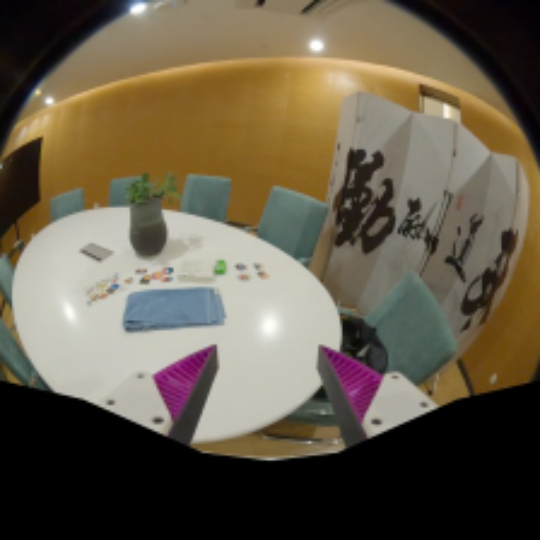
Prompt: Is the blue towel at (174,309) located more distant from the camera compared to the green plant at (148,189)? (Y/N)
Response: N

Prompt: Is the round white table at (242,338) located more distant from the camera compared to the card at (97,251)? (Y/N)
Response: N

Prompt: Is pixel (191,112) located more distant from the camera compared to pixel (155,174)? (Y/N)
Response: N

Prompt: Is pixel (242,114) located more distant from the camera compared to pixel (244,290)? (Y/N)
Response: Y

